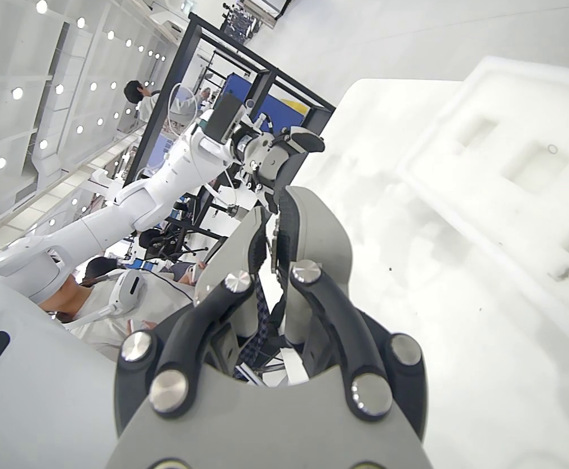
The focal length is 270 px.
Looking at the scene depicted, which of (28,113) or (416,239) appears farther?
(28,113)

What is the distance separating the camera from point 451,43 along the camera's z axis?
1.248 metres

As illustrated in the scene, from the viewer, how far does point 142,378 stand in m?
0.067

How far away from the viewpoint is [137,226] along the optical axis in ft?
1.974

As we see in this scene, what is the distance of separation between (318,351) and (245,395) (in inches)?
1.13

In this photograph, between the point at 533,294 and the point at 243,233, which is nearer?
the point at 243,233

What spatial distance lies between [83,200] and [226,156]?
21.975ft

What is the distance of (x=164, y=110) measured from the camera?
962mm

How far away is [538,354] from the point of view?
245 mm

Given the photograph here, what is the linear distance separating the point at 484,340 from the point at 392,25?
2.252m

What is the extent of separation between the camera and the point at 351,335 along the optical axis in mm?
71

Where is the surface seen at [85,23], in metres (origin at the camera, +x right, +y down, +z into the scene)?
(-3.639, -3.813, 4.236)

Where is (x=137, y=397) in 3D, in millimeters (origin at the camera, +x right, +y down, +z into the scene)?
(-34, 38, 63)

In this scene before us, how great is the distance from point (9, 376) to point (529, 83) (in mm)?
755

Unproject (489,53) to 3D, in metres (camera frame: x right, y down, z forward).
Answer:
(0.890, -0.777, 1.046)

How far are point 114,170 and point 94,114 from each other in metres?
1.362

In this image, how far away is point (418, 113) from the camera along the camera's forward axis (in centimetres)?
46.5

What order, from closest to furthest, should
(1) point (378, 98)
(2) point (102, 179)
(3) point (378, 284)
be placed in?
(3) point (378, 284) → (1) point (378, 98) → (2) point (102, 179)

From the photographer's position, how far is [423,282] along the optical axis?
1.215ft

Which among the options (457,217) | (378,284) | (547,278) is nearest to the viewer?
(547,278)

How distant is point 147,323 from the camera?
90.2 centimetres

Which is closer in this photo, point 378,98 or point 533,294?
point 533,294

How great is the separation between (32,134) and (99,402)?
20.846ft
